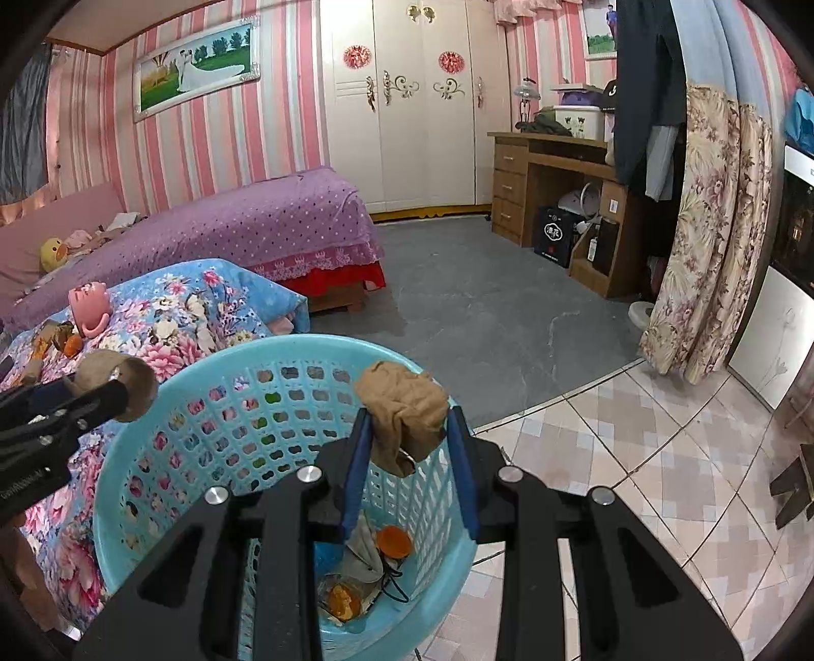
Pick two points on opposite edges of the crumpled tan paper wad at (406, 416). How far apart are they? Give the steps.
True size: about 4.5 cm
Edge pixels: (394, 361), (417, 462)
Size in pixels = sqrt((417 - 394)^2 + (462 - 361)^2) = 104 px
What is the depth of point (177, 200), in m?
2.193
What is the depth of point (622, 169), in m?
0.868
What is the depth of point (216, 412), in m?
0.229
